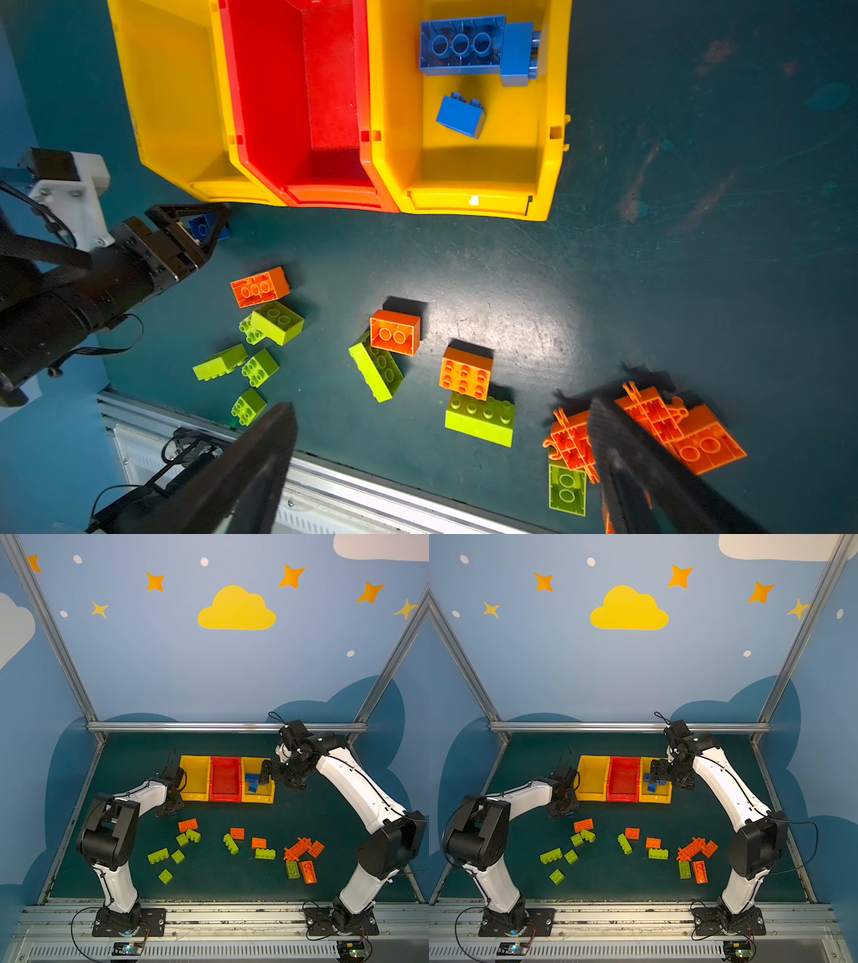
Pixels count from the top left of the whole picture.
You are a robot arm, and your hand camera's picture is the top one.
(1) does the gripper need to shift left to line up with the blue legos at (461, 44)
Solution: no
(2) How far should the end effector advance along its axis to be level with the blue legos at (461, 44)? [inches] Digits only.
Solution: 8.1
